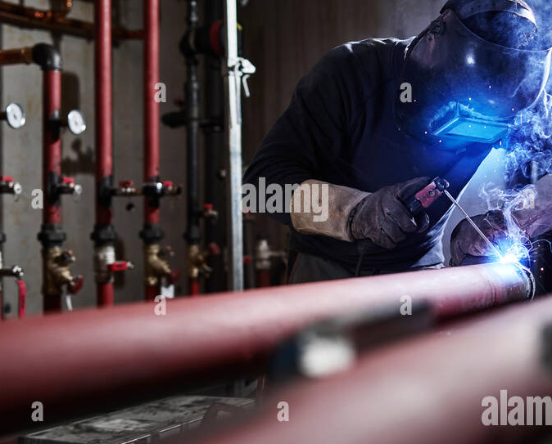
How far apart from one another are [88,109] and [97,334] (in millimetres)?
3237

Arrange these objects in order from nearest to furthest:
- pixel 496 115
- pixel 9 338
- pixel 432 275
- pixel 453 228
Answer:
pixel 9 338
pixel 432 275
pixel 496 115
pixel 453 228

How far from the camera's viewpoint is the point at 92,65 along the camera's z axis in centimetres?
368

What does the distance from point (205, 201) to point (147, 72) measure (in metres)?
0.82

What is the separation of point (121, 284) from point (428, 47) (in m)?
2.63

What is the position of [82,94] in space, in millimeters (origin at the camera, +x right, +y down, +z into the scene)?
(-865, -570, 3617)

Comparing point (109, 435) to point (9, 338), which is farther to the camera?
point (109, 435)

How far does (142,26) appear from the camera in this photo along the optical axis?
147 inches

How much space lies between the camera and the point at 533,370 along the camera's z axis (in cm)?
49

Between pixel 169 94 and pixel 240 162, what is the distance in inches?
78.4

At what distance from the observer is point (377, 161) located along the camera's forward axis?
166 cm

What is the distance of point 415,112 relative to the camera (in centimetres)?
152

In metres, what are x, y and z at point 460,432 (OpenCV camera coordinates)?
(0.09, 0.11, 0.41)

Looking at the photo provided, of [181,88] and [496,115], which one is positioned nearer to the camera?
[496,115]

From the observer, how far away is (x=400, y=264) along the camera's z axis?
1688 mm

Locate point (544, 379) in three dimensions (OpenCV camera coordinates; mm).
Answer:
(170, 100, 507)

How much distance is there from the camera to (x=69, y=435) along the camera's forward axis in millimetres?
1994

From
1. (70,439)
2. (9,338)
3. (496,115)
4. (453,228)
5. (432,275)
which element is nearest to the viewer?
(9,338)

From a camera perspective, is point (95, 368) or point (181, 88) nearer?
point (95, 368)

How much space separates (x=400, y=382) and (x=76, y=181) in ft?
11.1

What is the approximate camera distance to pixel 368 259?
167cm

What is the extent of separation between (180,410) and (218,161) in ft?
5.89

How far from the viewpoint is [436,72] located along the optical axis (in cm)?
141
